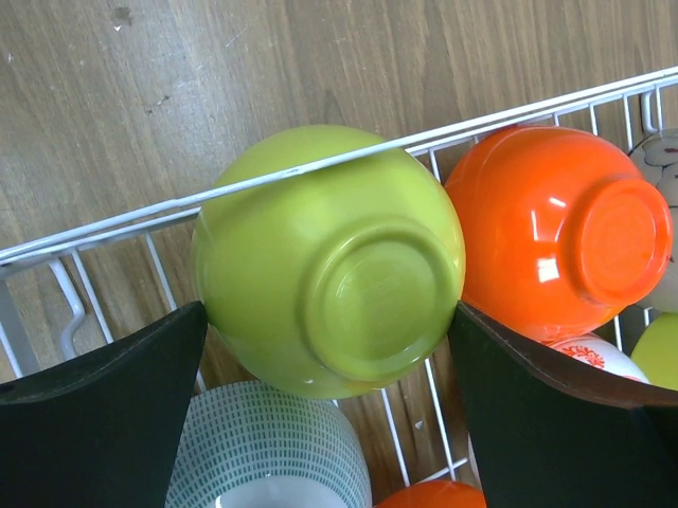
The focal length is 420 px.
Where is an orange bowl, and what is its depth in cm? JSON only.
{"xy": [568, 232], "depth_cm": 16.6}
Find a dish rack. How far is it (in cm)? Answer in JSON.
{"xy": [643, 111], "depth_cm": 30.2}
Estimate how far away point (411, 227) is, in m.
0.126
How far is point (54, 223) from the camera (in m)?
0.191
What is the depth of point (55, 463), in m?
0.069
